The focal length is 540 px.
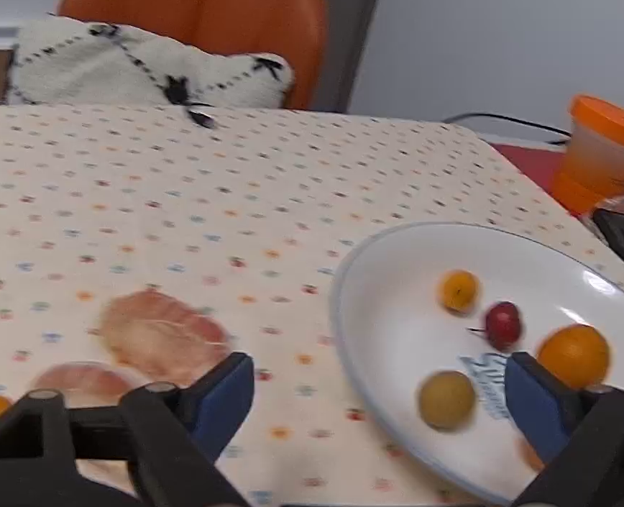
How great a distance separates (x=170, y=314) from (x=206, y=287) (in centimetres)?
5.3

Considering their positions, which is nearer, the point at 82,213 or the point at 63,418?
the point at 63,418

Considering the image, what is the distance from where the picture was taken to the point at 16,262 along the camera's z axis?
27.1cm

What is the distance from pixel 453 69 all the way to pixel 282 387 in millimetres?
1321

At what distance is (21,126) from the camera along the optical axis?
40.0cm

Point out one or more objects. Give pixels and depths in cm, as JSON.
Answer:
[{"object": "brown longan", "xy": [446, 400], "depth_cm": 22.2}, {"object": "white plate", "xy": [387, 273], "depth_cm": 28.8}, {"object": "dotted tablecloth", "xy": [64, 201], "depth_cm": 32.7}, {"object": "orange chair", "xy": [200, 0], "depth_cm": 86.1}]

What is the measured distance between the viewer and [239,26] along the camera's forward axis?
862 millimetres

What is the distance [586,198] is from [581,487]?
0.49 metres

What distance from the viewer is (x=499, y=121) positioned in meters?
1.23

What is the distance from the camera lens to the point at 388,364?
10.00 inches

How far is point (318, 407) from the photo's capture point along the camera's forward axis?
23.8 centimetres

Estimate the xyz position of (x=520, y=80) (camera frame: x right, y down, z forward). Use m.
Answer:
(0.487, -0.410, 1.150)

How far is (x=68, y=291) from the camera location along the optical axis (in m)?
0.26

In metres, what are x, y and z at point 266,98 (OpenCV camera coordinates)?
(-0.073, -0.236, 0.797)

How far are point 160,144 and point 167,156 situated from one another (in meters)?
0.02

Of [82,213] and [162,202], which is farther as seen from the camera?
[162,202]

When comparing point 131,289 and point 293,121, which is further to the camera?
point 293,121

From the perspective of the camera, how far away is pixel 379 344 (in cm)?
25.8
